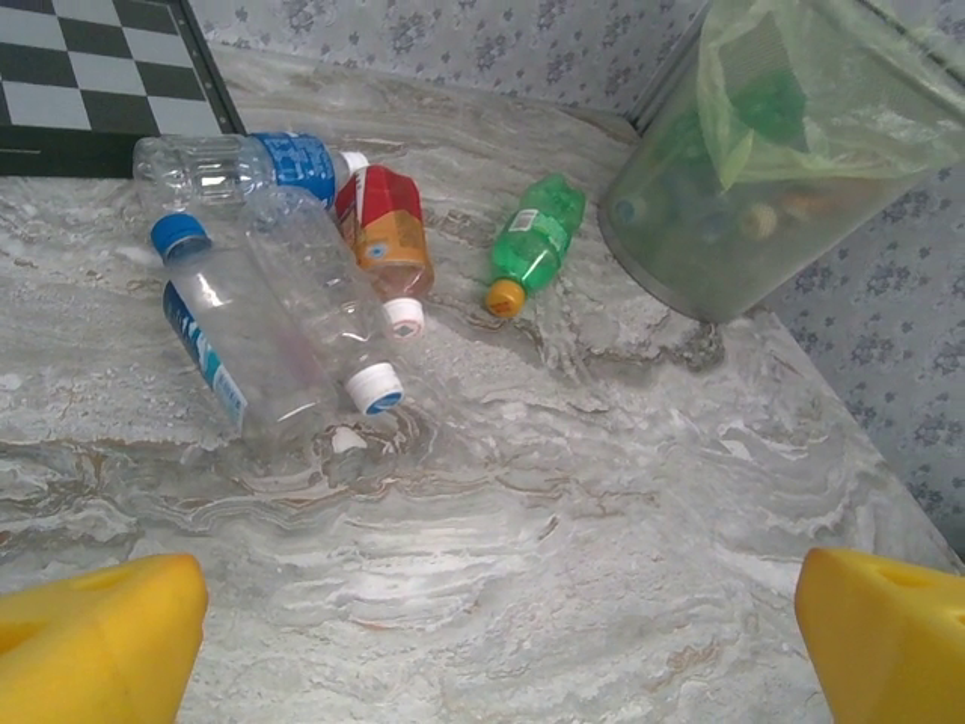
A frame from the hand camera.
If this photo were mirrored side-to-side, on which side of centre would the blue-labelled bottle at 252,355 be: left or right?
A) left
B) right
B) right
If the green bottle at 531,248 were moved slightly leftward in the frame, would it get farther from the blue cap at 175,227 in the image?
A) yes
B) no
B) no
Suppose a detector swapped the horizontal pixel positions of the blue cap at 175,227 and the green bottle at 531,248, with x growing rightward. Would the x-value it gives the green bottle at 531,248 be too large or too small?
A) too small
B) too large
A) too small
